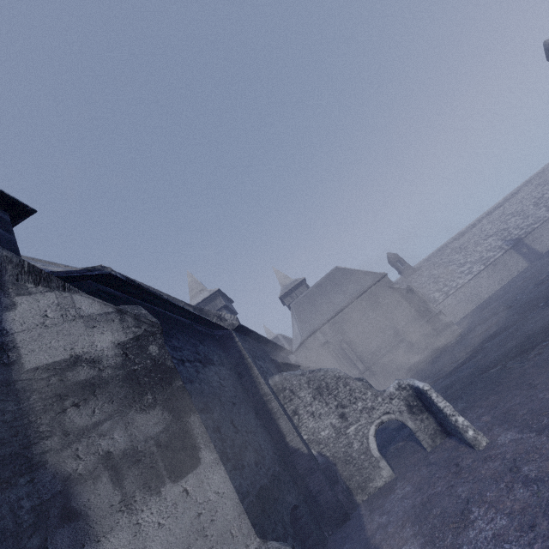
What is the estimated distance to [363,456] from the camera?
29.1ft

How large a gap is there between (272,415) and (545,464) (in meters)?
6.83

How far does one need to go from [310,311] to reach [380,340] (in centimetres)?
731

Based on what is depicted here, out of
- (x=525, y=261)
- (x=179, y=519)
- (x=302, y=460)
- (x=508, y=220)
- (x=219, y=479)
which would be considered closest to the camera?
(x=179, y=519)

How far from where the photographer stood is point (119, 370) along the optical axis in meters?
2.84

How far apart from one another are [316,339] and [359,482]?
58.1ft

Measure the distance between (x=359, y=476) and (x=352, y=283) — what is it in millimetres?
20194

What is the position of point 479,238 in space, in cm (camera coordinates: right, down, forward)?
(2935, -509, 3922)

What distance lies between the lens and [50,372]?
2539 mm

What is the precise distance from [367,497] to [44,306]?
10.1 metres

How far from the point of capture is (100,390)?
2637mm

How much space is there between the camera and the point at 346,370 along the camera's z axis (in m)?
25.1

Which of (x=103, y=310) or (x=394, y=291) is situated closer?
(x=103, y=310)

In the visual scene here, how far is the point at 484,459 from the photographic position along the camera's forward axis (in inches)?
245

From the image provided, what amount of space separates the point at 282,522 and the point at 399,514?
9.55 ft

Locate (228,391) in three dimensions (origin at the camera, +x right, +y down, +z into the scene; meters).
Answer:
(-1.35, 3.46, 8.10)

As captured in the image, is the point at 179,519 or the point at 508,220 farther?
the point at 508,220

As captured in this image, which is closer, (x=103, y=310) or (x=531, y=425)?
(x=103, y=310)

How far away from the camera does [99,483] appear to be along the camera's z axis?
219cm

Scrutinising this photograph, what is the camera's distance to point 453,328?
71.6ft

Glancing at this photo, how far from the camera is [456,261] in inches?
1502

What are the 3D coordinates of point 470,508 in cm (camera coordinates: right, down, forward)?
(372, 443, 521)

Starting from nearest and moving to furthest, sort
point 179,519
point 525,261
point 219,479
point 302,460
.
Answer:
point 179,519, point 219,479, point 302,460, point 525,261
